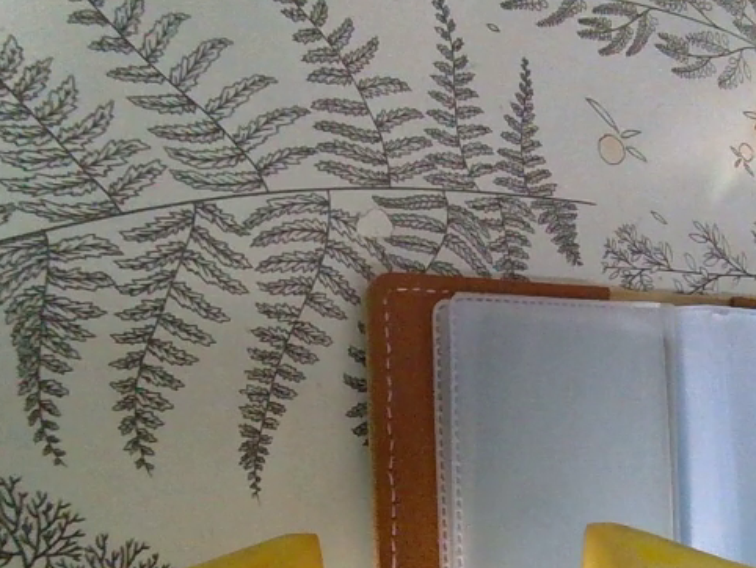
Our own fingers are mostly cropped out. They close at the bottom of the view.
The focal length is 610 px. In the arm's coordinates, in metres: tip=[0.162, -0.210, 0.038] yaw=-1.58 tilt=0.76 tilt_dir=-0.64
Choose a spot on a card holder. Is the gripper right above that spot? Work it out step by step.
Card holder: pixel (625, 429)
Where the gripper would land: (402, 539)
Gap right in the image ≈ 0.051 m
Gap up in the image ≈ 0.018 m
Image right, in the arm's axes = (cos(yaw), sin(yaw)) = (cos(-1.58), sin(-1.58)) = (-0.009, -1.000)
Image up, in the arm's axes = (-sin(yaw), cos(yaw)) = (1.000, -0.009)
Move = gap right · image right + gap up · image up = 0.051 · (-0.009, -1.000) + 0.018 · (1.000, -0.009) = (0.018, -0.051) m
New position = tip + move = (0.162, -0.210) + (0.018, -0.051) = (0.180, -0.261) m
Distance to move = √(0.018² + (-0.051)²) = 0.054 m
Lined up (within 0.02 m)? 0.054 ≥ 0.02, so no
